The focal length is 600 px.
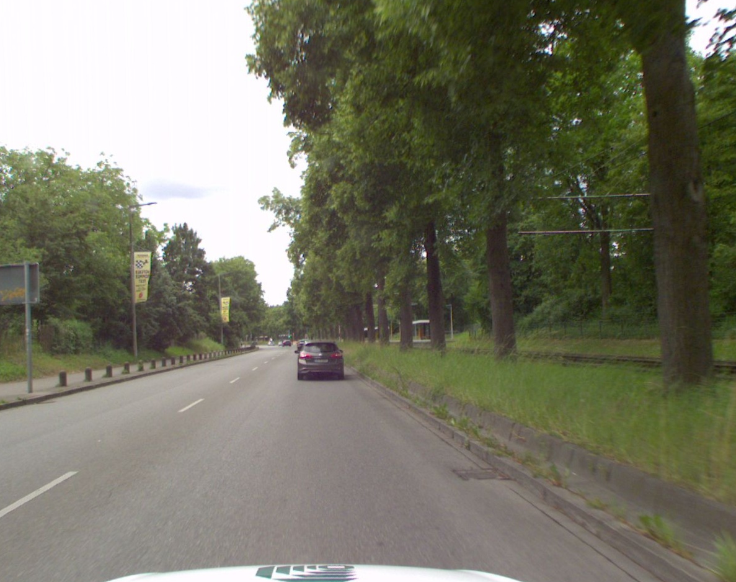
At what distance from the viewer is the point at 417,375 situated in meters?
15.7

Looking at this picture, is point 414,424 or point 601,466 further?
point 414,424

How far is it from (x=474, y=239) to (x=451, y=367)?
297 inches

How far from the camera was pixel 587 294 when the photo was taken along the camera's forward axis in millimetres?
42504

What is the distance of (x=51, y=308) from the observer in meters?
35.1

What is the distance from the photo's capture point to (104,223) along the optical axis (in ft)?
132

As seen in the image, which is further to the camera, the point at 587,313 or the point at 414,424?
the point at 587,313

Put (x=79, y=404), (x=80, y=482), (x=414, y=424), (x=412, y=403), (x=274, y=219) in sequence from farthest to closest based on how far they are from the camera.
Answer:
(x=274, y=219), (x=79, y=404), (x=412, y=403), (x=414, y=424), (x=80, y=482)

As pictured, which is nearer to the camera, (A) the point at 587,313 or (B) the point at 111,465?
(B) the point at 111,465

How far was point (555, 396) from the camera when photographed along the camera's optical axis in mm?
8080

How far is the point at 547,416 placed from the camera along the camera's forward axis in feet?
24.2

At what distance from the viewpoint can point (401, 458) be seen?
768cm

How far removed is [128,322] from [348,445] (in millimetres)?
38084

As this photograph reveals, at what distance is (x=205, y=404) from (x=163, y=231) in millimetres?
53581

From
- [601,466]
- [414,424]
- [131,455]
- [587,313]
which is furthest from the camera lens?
[587,313]

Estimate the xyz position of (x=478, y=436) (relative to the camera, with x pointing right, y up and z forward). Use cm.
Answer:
(145, -196, 826)

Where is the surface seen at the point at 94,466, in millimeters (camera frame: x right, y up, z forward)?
(-3355, -2107, 6859)

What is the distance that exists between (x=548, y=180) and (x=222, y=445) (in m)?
6.97

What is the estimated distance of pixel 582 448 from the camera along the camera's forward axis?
6144mm

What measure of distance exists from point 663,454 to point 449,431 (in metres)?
4.65

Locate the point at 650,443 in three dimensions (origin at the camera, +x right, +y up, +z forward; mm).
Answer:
(2365, -1298, 5368)

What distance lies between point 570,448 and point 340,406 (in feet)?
24.6

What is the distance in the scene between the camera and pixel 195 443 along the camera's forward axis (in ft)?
27.7
